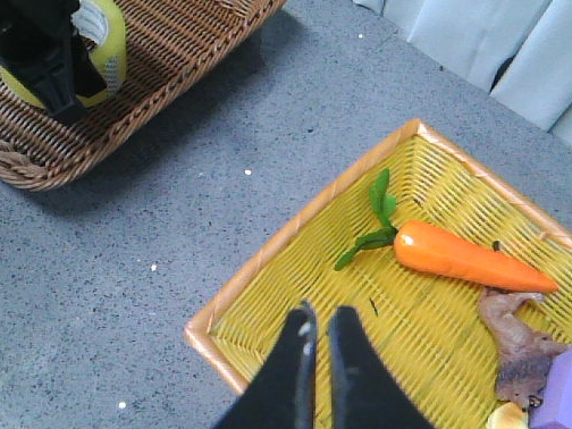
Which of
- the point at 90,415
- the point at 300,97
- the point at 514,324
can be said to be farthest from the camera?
the point at 300,97

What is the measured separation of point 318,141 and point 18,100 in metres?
0.278

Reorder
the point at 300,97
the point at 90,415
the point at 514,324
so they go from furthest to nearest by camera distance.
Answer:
the point at 300,97 > the point at 514,324 > the point at 90,415

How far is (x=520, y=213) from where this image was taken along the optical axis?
466mm

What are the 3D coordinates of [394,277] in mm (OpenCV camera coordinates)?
(95, 55, 483)

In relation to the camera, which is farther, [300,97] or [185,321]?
[300,97]

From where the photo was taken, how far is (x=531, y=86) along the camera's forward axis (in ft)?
1.884

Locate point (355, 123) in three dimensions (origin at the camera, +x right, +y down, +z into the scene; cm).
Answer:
(7.3, -9.6, 57.6)

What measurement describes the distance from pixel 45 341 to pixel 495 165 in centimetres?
44.5

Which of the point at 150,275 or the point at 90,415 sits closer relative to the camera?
the point at 90,415

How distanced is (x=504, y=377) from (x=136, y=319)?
0.949 ft

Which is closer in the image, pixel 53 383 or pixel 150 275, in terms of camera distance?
pixel 53 383

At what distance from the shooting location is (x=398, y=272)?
48.5 centimetres

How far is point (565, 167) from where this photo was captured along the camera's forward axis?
582mm

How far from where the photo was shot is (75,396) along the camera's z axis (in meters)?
0.415

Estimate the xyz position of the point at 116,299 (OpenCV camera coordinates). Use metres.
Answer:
(-0.134, 0.067, 0.454)

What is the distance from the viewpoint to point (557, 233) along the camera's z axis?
17.85 inches

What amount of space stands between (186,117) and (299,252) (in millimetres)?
200

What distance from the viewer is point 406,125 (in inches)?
19.44

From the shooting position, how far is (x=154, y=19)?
59.0cm

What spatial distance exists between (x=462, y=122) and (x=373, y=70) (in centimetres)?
11.4

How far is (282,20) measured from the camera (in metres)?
0.638

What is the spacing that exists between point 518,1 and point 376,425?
0.536 metres
